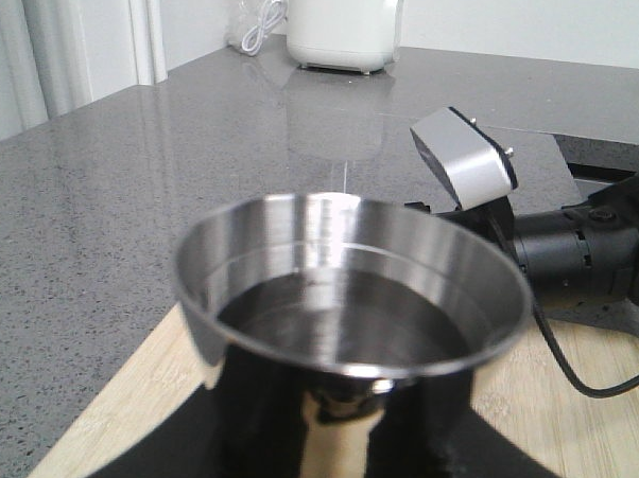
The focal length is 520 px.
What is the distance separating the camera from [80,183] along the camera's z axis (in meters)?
0.50

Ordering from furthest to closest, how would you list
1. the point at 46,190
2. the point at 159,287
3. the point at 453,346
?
the point at 46,190 > the point at 159,287 > the point at 453,346

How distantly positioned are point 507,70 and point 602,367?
36.48 inches

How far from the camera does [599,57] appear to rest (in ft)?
3.92

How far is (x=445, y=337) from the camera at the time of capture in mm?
119

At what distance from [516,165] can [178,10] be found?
2.137 ft

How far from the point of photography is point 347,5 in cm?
89.7

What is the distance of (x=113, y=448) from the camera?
23.3 centimetres

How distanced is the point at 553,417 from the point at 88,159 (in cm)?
49.5

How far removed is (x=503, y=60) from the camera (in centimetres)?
117.8

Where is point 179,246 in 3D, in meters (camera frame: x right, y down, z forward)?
(-0.026, 0.001, 0.099)

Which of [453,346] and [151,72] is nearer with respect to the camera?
[453,346]

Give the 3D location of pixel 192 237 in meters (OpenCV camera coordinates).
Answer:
(-0.025, 0.000, 0.104)

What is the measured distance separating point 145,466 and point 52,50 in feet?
2.33

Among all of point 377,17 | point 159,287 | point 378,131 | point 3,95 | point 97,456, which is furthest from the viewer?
point 377,17

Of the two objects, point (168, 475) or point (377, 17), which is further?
point (377, 17)

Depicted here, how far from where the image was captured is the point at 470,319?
0.12 m

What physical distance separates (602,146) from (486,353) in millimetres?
750

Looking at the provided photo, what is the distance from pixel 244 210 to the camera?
4.66 inches

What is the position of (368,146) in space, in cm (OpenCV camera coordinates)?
(6.1, -11.4, 64.3)

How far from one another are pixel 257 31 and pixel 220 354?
1.12m

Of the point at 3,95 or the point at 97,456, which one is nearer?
the point at 97,456

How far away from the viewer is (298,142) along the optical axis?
0.64 metres
